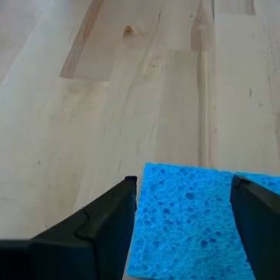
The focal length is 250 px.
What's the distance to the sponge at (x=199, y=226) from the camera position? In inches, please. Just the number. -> 5.4
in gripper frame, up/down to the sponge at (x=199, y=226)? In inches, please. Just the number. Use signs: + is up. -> -1.3
